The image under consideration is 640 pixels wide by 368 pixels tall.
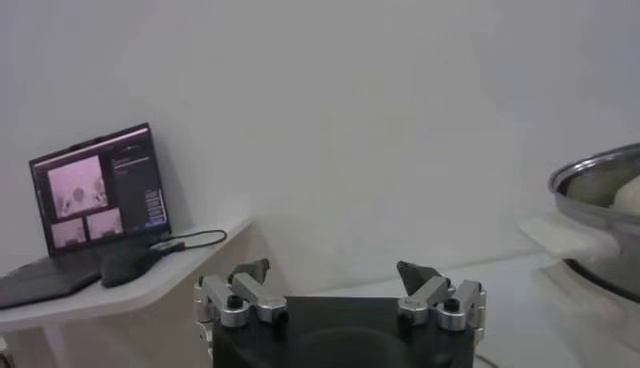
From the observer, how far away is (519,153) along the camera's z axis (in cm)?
61.5

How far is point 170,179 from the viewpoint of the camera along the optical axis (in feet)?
2.46

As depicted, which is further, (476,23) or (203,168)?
(203,168)

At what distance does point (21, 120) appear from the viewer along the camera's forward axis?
0.80 meters

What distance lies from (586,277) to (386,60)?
0.48 m

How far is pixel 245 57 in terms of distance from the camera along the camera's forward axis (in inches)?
26.59

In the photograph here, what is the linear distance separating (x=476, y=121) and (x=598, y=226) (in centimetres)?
38.3

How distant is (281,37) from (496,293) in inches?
24.26

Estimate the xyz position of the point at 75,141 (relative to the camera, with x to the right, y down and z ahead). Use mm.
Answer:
(-590, -105, 780)

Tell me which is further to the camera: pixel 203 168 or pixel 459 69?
pixel 203 168

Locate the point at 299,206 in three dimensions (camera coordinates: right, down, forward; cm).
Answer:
(-4.8, 4.5, 70.9)

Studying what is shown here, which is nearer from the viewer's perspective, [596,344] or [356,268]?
[596,344]

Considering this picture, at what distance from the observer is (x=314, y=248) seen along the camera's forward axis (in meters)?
0.72

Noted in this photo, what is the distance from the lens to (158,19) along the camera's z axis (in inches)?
27.32

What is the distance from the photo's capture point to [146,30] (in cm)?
70.3

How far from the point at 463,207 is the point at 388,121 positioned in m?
0.23

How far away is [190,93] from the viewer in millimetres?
709
